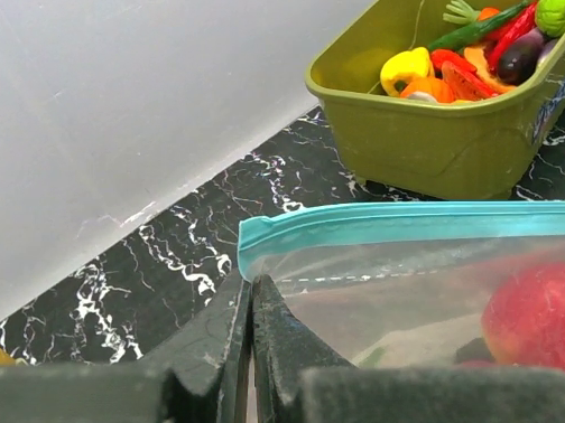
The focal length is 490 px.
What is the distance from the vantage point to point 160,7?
2.217 feet

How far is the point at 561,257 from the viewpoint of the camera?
20.8 centimetres

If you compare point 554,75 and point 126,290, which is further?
point 126,290

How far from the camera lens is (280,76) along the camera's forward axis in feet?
2.739

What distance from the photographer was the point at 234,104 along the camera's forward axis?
0.809 m

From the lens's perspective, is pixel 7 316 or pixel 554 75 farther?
pixel 7 316

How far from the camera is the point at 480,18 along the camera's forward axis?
75.1 centimetres

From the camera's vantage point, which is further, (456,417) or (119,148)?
(119,148)

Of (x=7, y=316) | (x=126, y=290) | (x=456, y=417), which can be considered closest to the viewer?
(x=456, y=417)

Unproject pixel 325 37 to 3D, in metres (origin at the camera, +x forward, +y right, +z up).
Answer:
(0.851, 0.074, 0.302)

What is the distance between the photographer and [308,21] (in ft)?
2.682

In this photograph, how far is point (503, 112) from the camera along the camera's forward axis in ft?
1.600

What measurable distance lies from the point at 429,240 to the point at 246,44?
67.1 centimetres

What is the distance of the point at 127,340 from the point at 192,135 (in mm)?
346

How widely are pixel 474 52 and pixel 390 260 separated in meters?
0.679

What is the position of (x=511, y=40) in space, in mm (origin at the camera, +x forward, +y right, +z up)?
(698, 321, 240)

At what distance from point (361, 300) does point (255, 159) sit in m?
0.659

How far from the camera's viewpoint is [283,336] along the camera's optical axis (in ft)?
0.298

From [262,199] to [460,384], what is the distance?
701 millimetres

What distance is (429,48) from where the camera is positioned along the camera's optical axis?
2.629 feet

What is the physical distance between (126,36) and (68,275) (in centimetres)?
37.0

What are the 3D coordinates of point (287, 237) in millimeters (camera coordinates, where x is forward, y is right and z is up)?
(143, 1, -8)

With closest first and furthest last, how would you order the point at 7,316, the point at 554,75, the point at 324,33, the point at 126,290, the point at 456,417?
the point at 456,417
the point at 554,75
the point at 126,290
the point at 7,316
the point at 324,33
